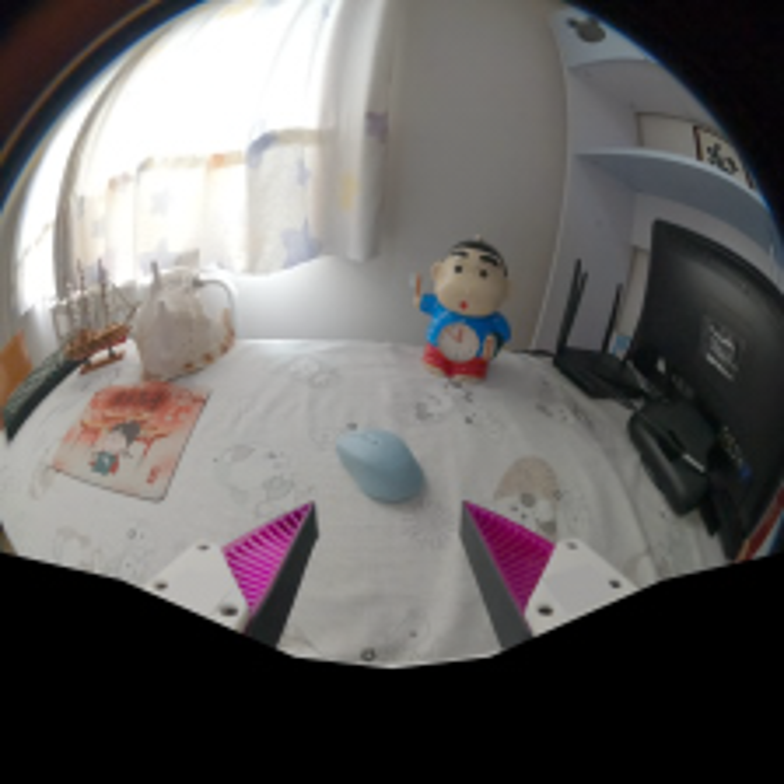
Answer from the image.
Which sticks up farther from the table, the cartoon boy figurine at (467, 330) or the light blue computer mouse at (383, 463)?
the cartoon boy figurine

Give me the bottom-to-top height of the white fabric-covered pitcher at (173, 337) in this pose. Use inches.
5.5 inches

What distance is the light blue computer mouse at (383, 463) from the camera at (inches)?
11.1 inches

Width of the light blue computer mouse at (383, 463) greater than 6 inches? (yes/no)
no

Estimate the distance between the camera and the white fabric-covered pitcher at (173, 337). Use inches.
14.7 inches

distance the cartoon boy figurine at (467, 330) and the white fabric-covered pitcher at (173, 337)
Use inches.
17.7 inches

